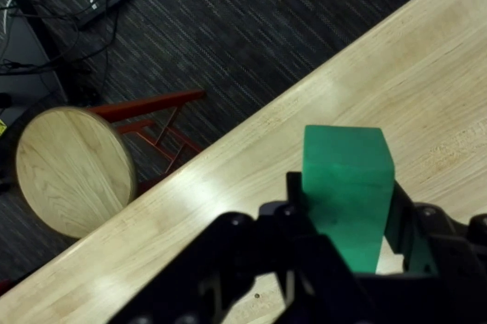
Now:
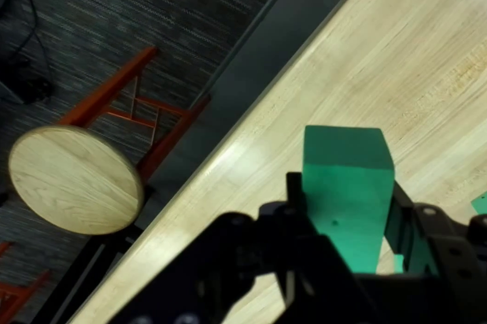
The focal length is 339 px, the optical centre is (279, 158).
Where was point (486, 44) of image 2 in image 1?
out of view
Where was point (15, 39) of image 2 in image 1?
[88, 50]
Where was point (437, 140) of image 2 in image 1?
[471, 191]
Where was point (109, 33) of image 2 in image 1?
[169, 68]
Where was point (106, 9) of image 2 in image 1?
[174, 47]
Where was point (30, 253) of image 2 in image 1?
[0, 255]
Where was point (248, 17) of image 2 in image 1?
hidden
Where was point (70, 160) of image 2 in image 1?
[78, 147]
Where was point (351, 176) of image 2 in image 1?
moved
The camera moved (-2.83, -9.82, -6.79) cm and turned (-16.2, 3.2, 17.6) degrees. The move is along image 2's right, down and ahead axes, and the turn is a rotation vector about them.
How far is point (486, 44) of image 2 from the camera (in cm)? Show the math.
Same point in image 1: out of view, so can't triangulate
Estimated depth ≈ 35.1 cm
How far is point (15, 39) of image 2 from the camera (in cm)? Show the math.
Same point in image 1: (88, 50)
Lens distortion: small
With the camera's turn undone = (88, 50) rotated by (16.2, -3.2, -17.6) degrees = (-6, 7)
Shift in y = 7 − 39 = -32 px
Pixels from centre = 7 − 158 = -151 px
Depth = (focal length × move down − pixels from centre × move ahead) / shift = (339 × (-9.82) − (-151) × (-6.79)) / (-32) = (-3328.98 − 1025.29) / (-32) = -4354.27 / (-32) = 136.1 cm
